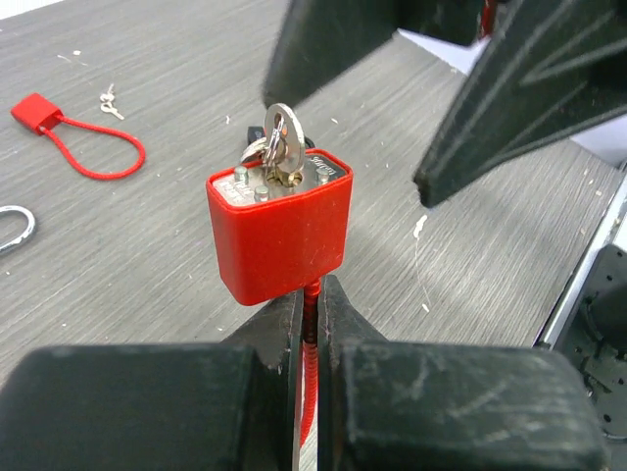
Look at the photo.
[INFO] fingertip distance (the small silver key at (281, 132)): 7.2 centimeters
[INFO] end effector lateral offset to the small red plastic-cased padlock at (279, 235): 0.6 centimeters to the left
